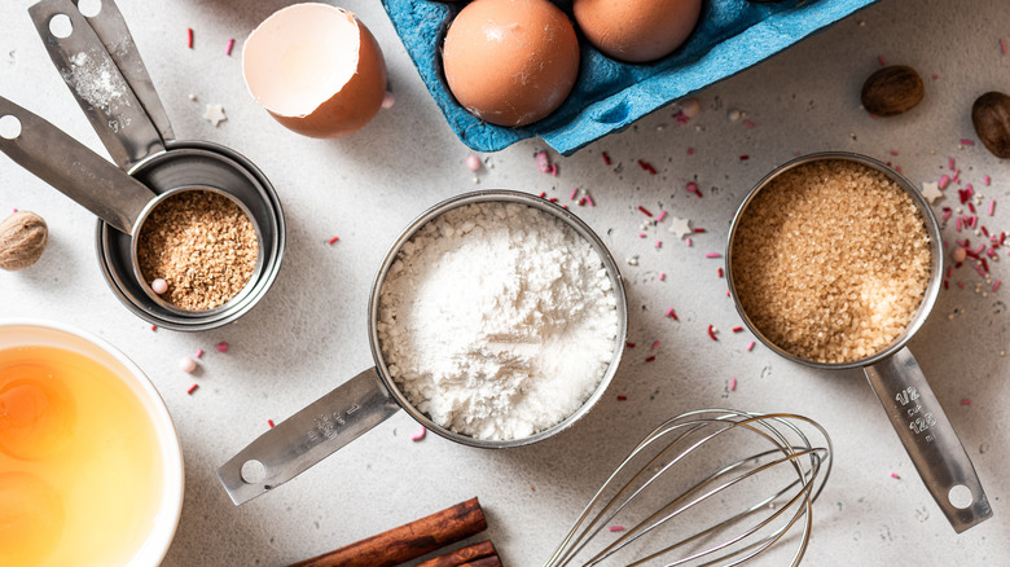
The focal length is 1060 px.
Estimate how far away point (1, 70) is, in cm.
41.4
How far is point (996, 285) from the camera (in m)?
0.423
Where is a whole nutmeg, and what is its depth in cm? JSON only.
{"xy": [892, 91], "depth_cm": 40.7}
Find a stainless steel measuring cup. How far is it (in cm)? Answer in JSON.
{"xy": [381, 385], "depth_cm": 37.9}
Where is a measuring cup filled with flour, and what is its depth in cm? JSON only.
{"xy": [466, 338], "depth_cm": 37.6}
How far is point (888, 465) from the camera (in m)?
0.424
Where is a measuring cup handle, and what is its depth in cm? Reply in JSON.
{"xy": [930, 439], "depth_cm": 39.7}
